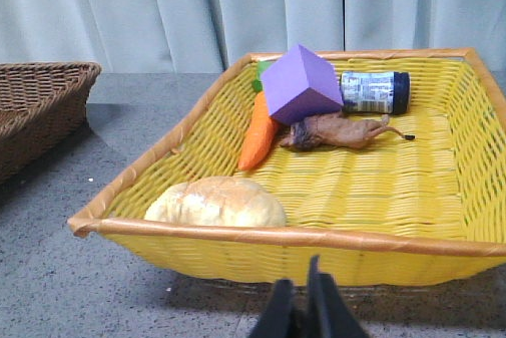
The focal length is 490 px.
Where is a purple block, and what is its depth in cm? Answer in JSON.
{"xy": [300, 83], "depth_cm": 49.4}
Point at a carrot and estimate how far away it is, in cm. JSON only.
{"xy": [262, 131], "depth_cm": 50.6}
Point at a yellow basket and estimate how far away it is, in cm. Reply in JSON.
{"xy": [451, 204], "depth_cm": 41.2}
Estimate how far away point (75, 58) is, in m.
0.850
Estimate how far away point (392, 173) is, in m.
0.468
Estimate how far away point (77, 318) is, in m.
0.346
